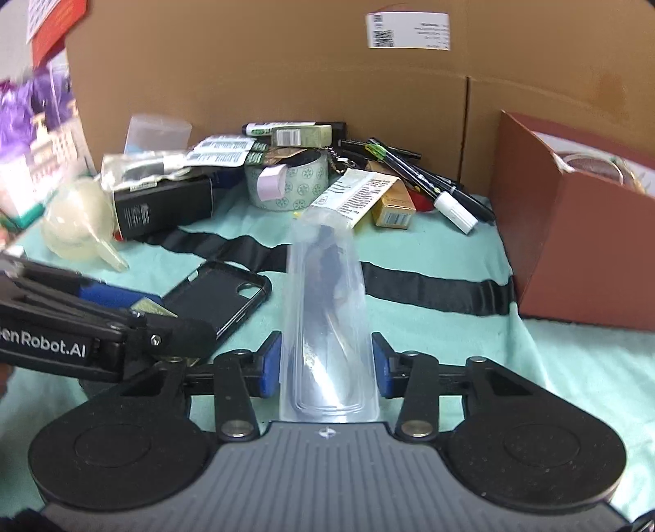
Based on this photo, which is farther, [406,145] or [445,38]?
[406,145]

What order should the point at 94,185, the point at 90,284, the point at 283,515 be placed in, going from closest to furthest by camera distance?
the point at 283,515, the point at 90,284, the point at 94,185

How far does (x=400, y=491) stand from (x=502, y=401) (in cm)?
3.7

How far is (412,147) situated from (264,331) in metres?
0.245

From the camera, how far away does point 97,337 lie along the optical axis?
0.081 m

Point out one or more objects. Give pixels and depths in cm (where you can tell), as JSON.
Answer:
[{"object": "clear plastic case", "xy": [327, 327]}, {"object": "open maroon box", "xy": [572, 254], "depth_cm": 13.3}]

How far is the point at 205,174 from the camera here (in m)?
0.273

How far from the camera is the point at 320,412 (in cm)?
10.7

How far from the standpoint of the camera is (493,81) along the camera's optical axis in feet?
0.726

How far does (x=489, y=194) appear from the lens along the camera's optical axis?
11.78 inches

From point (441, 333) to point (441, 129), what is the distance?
0.714 ft

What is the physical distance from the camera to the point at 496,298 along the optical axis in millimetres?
183

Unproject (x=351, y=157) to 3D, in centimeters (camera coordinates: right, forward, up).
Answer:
(2.3, 31.2, 12.4)

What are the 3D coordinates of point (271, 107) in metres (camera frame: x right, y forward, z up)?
(-0.067, 0.313, 0.192)

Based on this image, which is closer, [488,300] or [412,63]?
[488,300]

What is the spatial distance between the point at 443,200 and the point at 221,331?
20.9 cm

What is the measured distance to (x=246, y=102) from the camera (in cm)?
31.7

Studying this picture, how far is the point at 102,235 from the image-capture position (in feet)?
0.751
